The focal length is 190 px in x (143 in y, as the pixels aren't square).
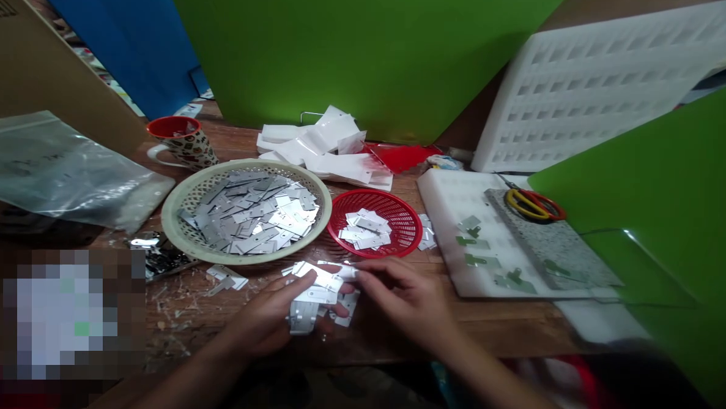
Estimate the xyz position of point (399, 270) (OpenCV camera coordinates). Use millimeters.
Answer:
(38, 94, 217)

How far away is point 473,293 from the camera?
338 mm

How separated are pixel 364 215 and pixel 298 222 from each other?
14.7cm

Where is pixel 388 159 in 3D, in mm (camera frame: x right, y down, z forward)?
(70, -169, 563)

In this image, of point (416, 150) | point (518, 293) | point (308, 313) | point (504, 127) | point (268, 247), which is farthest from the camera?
point (416, 150)

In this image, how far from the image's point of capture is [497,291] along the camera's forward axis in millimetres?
323

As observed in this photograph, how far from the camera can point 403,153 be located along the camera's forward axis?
23.41 inches

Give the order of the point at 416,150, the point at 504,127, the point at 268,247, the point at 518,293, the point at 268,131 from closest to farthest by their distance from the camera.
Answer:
the point at 268,247
the point at 518,293
the point at 268,131
the point at 504,127
the point at 416,150

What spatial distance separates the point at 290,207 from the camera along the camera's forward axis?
12.10 inches

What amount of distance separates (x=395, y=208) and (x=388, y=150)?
0.967 feet

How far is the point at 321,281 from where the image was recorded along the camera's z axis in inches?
9.78

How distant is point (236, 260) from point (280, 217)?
0.330 feet

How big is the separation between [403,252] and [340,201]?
158mm

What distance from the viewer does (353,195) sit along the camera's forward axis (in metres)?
0.37

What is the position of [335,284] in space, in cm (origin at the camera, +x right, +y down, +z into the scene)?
(-3.6, 13.7, 25.1)

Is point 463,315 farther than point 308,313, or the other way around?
point 463,315

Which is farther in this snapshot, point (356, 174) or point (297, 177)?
point (356, 174)

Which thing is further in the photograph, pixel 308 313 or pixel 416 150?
pixel 416 150

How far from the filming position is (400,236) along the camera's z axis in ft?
1.31

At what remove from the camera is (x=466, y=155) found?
24.35 inches

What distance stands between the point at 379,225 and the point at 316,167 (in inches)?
8.15

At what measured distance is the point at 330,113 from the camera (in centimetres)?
45.8

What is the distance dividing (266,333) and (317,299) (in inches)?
2.60
